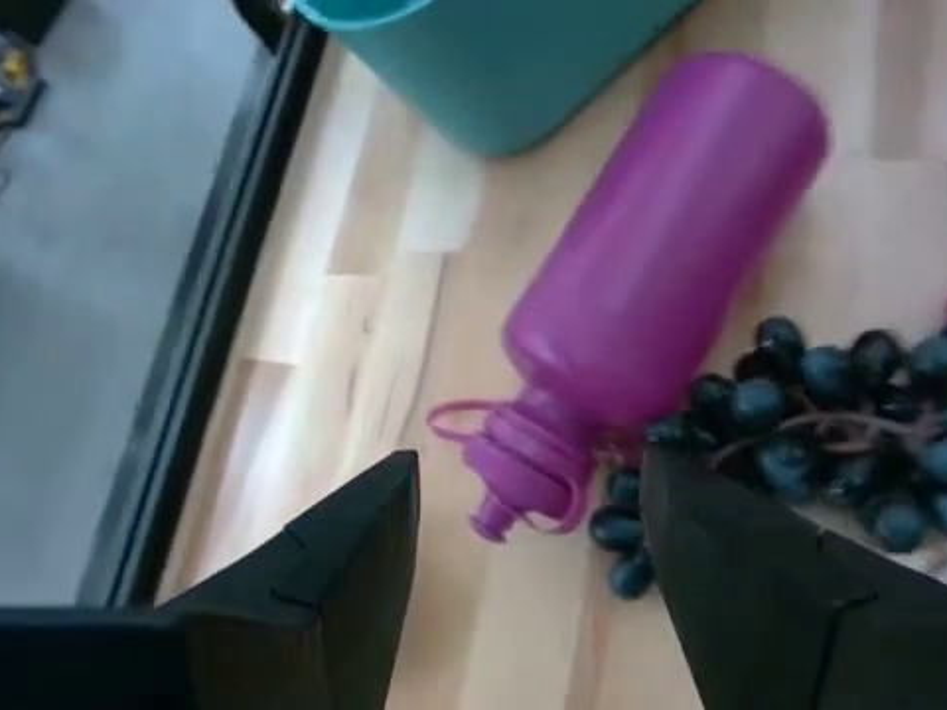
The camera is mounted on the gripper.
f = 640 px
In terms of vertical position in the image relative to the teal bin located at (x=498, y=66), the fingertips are further down.
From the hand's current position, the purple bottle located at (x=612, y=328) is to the right.
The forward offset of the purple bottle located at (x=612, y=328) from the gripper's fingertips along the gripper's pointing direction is 11.1 cm.
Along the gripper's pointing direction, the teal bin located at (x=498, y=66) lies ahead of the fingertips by 20.3 cm.
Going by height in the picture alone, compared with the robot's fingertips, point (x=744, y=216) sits higher.
